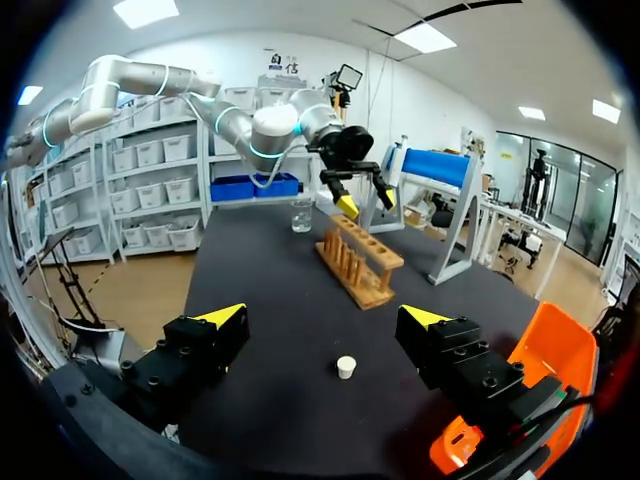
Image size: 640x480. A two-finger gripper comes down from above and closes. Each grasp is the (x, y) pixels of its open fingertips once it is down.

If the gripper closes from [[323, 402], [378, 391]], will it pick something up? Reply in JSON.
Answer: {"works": false, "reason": "misses"}

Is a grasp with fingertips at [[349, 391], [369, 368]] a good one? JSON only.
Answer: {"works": false, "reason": "slips"}

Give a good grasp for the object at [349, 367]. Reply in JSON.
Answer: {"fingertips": [[328, 368], [361, 374]]}

